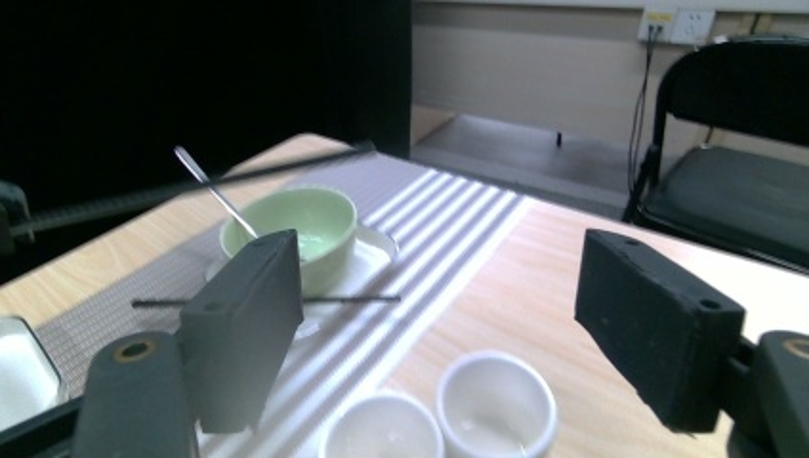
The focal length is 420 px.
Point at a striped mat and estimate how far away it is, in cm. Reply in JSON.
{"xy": [449, 233], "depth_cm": 44.9}
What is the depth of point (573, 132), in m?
1.510
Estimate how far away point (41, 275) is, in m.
0.447
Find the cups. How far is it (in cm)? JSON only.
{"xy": [497, 401], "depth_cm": 25.0}
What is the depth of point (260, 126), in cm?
135.5
